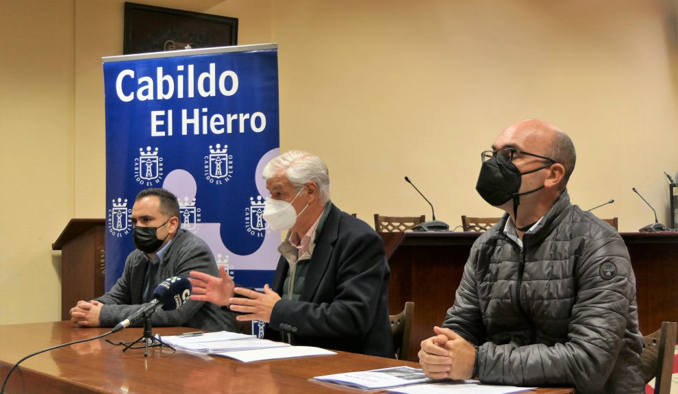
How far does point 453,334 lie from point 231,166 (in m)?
2.13

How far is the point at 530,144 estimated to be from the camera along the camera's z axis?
1.98 meters

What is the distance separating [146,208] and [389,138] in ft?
14.1

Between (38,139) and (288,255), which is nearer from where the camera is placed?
(288,255)

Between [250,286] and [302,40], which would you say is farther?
[302,40]

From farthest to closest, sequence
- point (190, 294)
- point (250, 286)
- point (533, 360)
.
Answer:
1. point (250, 286)
2. point (190, 294)
3. point (533, 360)

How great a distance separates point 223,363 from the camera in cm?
192

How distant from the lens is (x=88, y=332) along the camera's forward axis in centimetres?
266

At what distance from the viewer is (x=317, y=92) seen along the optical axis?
7039 millimetres

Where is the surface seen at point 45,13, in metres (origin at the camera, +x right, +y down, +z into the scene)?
(-2.40, -1.50, 5.96)

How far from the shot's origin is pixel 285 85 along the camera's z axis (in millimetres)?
7051

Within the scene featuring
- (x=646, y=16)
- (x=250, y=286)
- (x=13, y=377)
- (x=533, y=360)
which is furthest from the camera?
(x=646, y=16)

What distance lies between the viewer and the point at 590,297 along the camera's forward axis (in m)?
1.73

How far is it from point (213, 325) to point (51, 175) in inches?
142

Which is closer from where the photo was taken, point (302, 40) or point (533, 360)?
point (533, 360)

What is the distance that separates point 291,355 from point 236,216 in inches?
63.8

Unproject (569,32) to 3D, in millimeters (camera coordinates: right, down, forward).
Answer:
(2687, -1916, 8492)

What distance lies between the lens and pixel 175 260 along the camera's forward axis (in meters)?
3.06

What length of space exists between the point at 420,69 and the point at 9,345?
5.75 metres

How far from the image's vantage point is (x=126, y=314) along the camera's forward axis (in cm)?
282

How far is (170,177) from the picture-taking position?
12.0 feet

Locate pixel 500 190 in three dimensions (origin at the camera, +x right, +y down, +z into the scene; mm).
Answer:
(437, -19, 1976)

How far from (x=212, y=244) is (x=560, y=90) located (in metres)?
5.92
